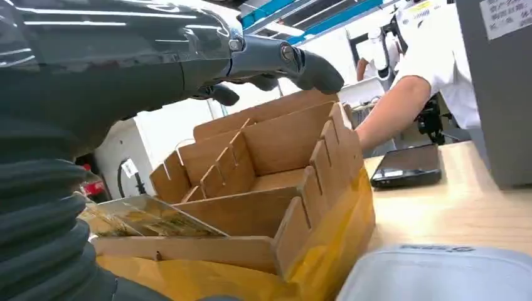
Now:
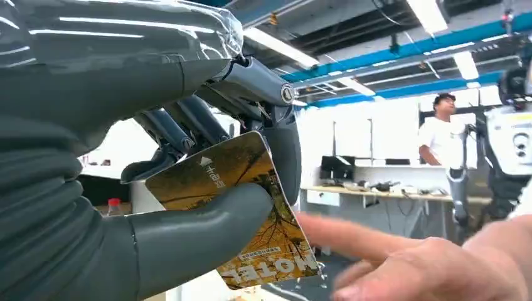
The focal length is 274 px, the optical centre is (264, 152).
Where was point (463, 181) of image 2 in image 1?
[390, 78]
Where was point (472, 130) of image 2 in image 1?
[388, 31]
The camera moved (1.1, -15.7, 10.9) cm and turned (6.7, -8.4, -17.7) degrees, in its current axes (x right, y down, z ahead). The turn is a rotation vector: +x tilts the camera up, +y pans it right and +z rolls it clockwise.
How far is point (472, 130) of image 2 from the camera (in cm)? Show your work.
Same point in image 1: (388, 31)
Lens distortion: small
With the camera's turn undone = (388, 31) rotated by (-6.7, 8.4, 17.7) degrees = (463, 109)
Disparity in y = 109 - 130 = -21 px
Pixels from centre = 109 - 152 = -43 px
Depth = (focal length × move down - pixels from centre × move ahead) / disparity = (274 × (-15.7) - (-43) × 10.9) / (-21) = (-4301.8 - (-468.7)) / (-21) = -3833.1 / (-21) = 182.5 cm
